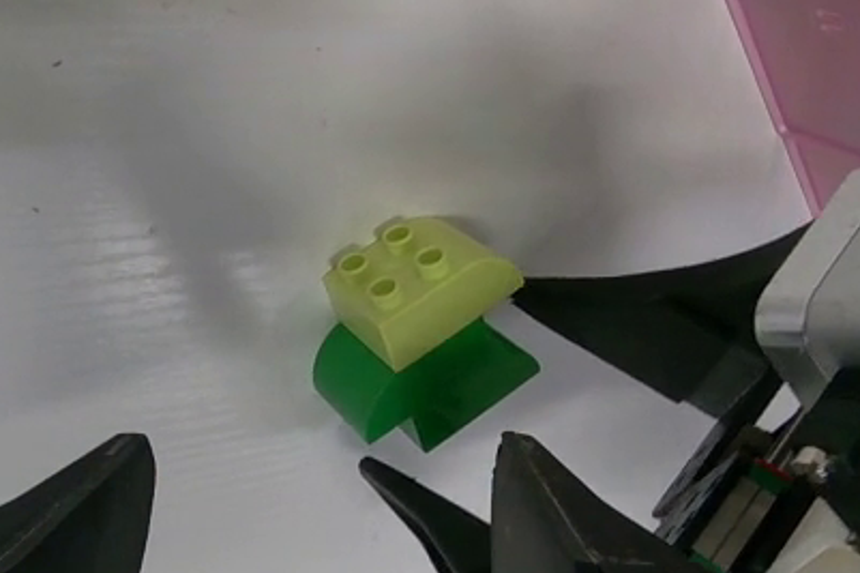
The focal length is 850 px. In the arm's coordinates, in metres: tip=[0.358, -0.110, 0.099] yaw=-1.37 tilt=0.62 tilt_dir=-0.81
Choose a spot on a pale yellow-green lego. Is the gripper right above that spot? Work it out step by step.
Pale yellow-green lego: at (404, 290)
Where the gripper would land: (123, 268)
Gap right in the picture: about 0.069 m
Gap up in the picture: about -0.012 m
Picture right, in the arm's axes = (cos(yaw), sin(yaw)) = (cos(-1.37), sin(-1.37)) = (0.199, -0.980)
Picture up, in the arm's axes = (-sin(yaw), cos(yaw)) = (0.980, 0.199)
Move = gap right * picture right + gap up * picture up = 0.069 * (0.199, -0.980) + (-0.012) * (0.980, 0.199) = (0.002, -0.070) m
Target = tip + move = (0.358, -0.110) + (0.002, -0.070) = (0.360, -0.180) m
Length of the move = sqrt(0.002^2 + (-0.070)^2) = 0.070 m
Lined up (within 0.02 m)? 0.070 >= 0.02, so no
